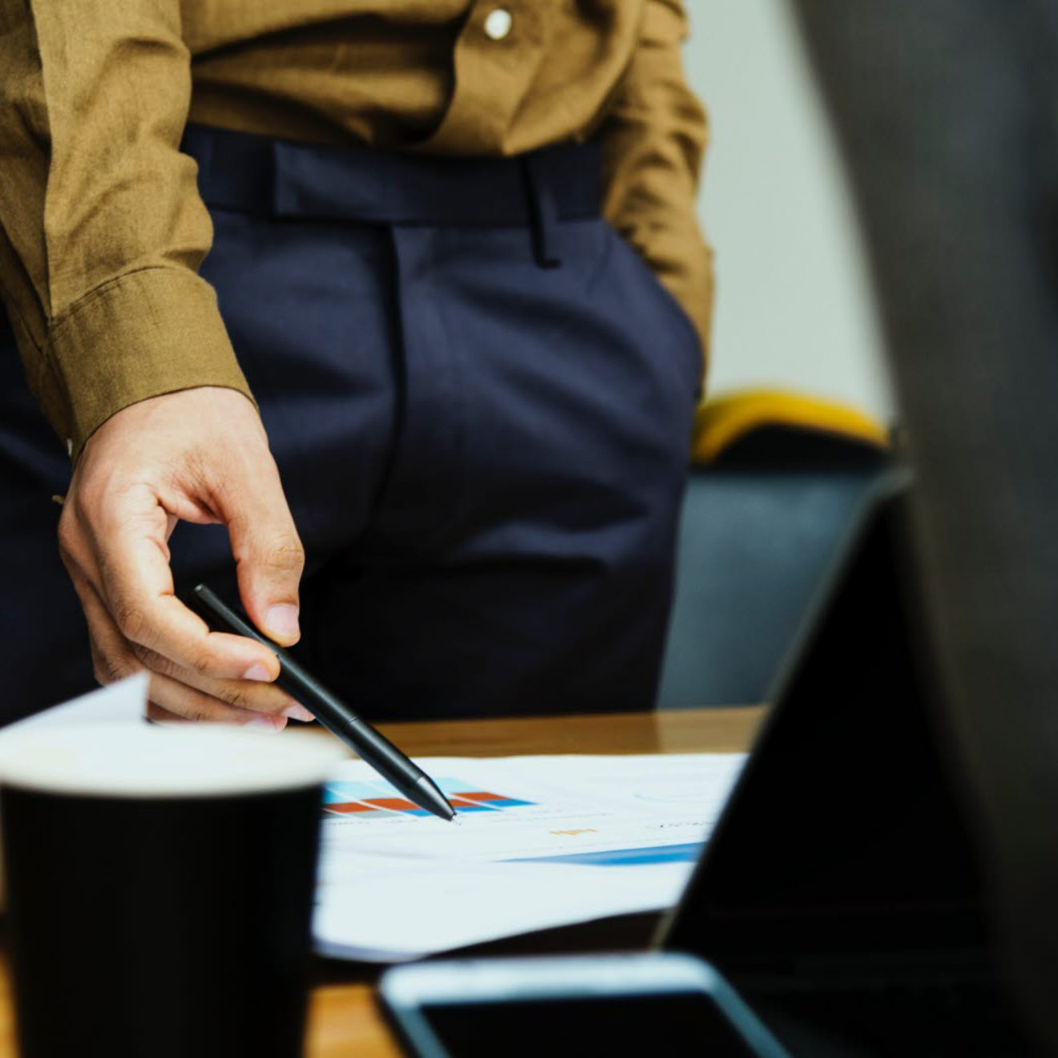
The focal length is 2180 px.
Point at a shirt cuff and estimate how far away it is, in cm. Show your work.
Position in the image: (138, 347)
Opposite edges: (59, 383), (218, 309)
Size in the image = √((218 − 59)² + (383 − 309)²) = 175 px
Physical size ≈ 9.2 cm
Depth = focal length × physical size / size in the image = 2180 × 9.2 / 175 = 114.6 cm
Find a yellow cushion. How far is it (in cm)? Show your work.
Position in the image: (777, 413)
Opposite edges: (695, 421), (879, 423)
Size in the image = √((879 − 695)² + (423 − 421)²) = 184 px
Physical size ≈ 20.5 cm
Depth = focal length × physical size / size in the image = 2180 × 20.5 / 184 = 242.9 cm
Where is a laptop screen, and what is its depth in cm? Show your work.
Position in the image: (841, 793)
Opposite edges: (807, 962), (905, 488)
Size in the image = √((905 − 807)² + (962 − 488)²) = 484 px
Physical size ≈ 16.4 cm
Depth = focal length × physical size / size in the image = 2180 × 16.4 / 484 = 73.9 cm
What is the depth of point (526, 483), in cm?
140.8
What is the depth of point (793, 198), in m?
3.19
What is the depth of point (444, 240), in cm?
136.2
